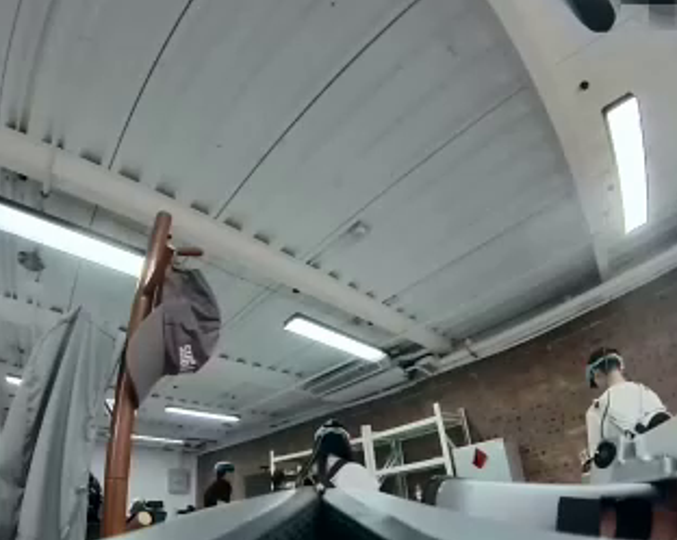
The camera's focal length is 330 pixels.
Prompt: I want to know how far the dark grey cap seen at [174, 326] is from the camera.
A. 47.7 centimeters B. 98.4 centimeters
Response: A

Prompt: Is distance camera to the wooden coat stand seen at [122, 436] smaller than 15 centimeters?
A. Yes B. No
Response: B

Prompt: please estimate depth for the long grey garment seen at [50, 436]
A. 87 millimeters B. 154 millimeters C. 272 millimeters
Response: C

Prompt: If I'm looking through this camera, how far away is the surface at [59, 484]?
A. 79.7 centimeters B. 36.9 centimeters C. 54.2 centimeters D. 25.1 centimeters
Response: D

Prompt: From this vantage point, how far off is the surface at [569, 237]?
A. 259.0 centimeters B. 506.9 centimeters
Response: A

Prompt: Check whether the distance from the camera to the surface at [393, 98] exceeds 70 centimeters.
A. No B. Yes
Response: B

